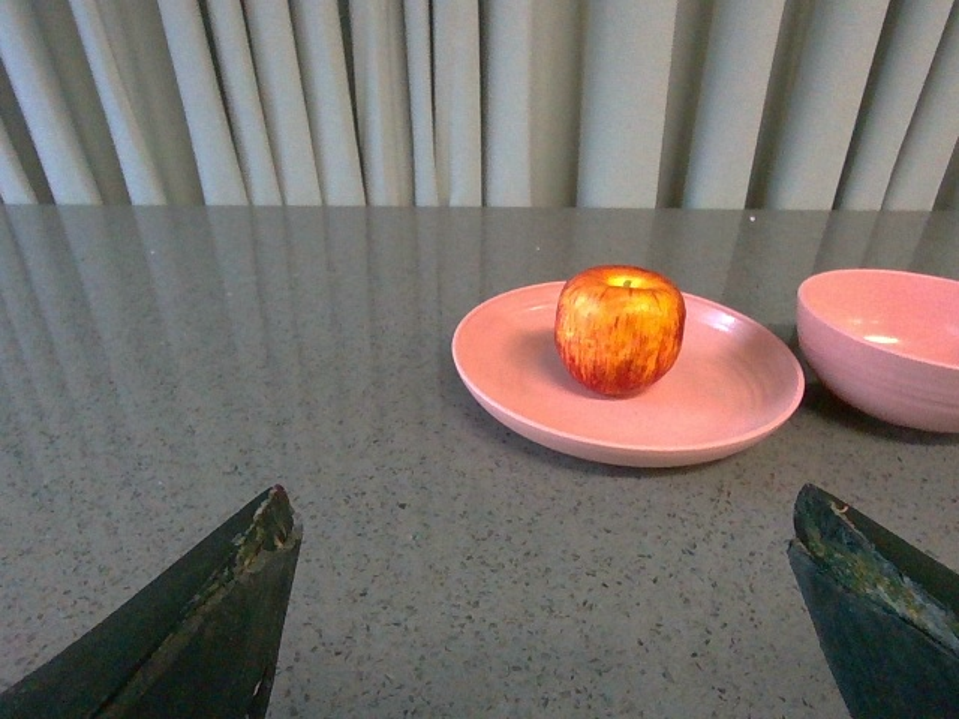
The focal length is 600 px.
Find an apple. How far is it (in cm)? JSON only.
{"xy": [621, 313], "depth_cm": 30.2}
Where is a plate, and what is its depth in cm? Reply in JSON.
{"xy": [734, 385], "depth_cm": 34.8}
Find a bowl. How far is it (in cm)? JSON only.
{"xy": [877, 330], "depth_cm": 37.6}
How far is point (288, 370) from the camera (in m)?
0.38
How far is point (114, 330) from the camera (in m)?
0.42
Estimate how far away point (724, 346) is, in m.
0.38
